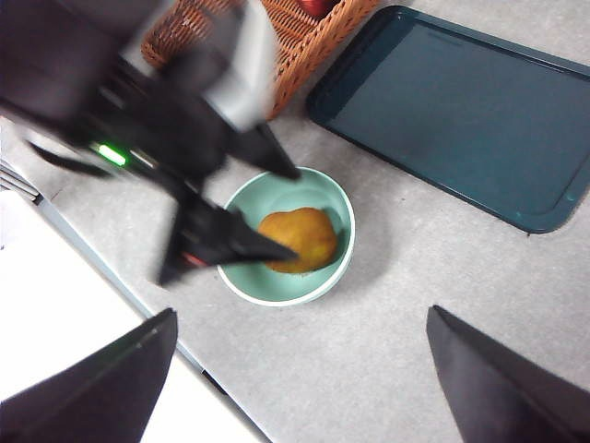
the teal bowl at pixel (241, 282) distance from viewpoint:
34.3 cm.
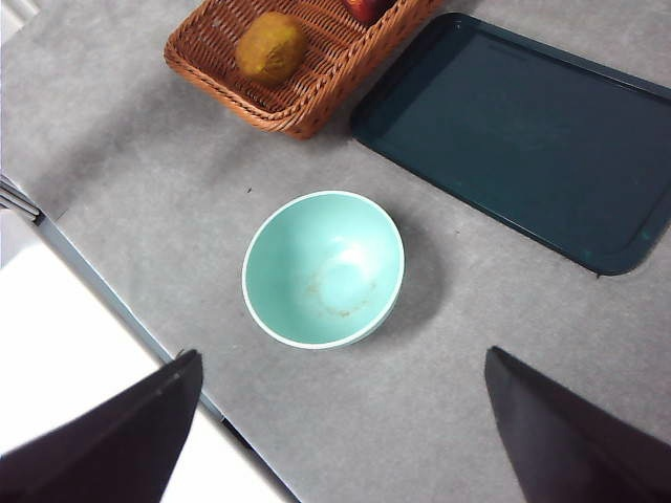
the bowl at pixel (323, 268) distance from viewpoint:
39.3 cm.
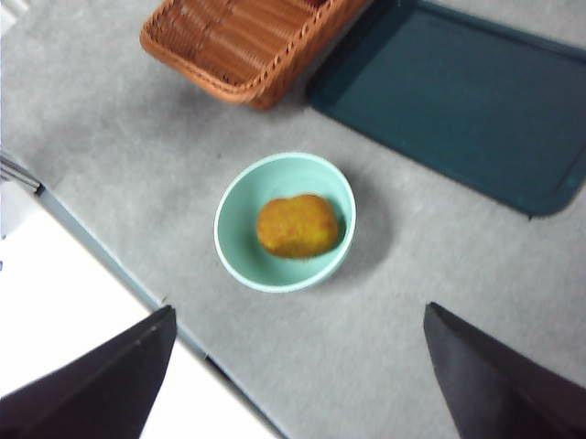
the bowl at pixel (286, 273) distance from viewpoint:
36.3 cm.
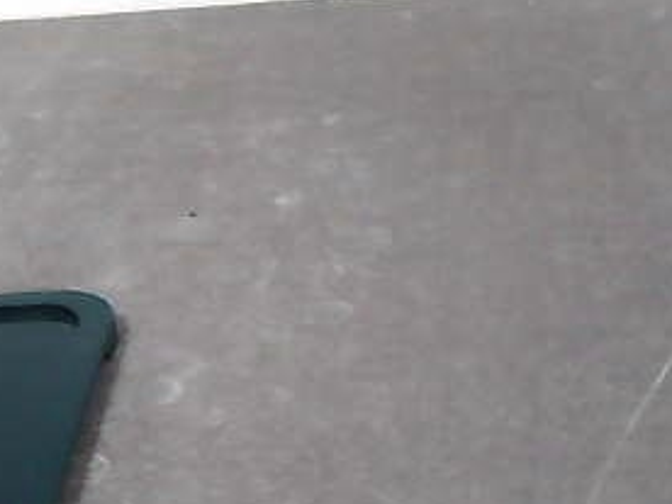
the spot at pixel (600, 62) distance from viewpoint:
58.3 cm.
